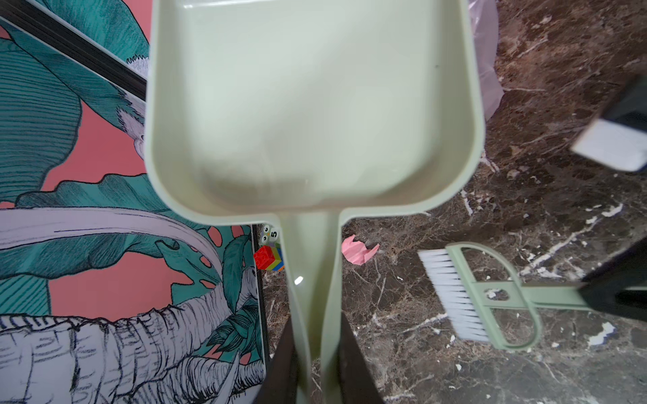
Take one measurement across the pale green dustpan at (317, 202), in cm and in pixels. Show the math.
Real span ≈ 9.3 cm
Edge pixels: (164, 202), (443, 202)
Span in the image = 443 − 164 = 279 px
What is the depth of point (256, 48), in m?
0.106
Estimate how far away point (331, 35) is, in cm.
10.4
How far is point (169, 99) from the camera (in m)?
0.093
